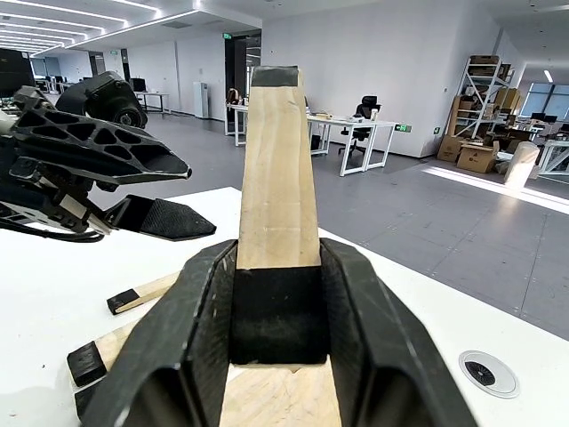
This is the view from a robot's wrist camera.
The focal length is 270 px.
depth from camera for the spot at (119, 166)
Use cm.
13.3 centimetres.
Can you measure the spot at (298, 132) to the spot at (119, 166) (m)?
0.089 metres.
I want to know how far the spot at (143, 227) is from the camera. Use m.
0.210 metres.
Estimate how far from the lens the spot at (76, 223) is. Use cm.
16.8 centimetres.
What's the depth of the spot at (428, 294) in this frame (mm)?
407 millimetres.
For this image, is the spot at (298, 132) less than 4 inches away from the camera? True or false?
False.
